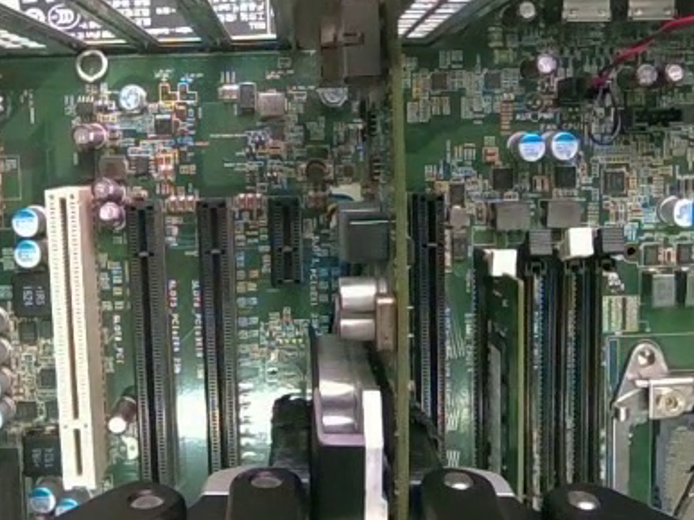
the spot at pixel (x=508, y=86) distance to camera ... 8.1 in
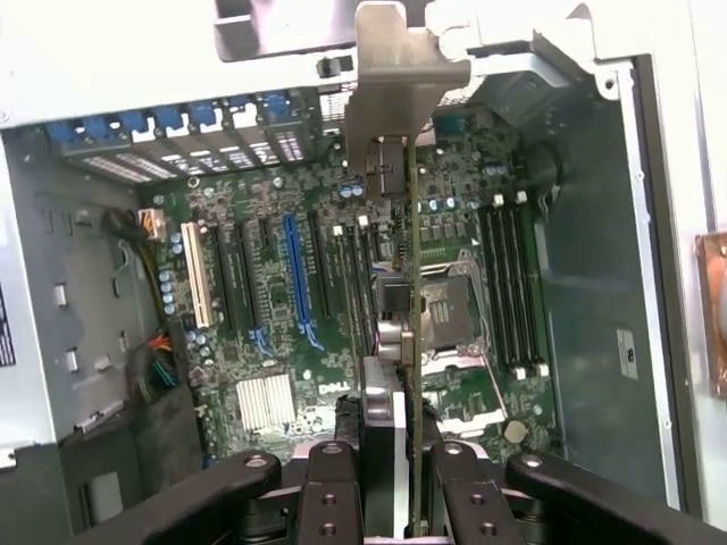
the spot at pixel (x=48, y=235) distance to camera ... 9.9 in
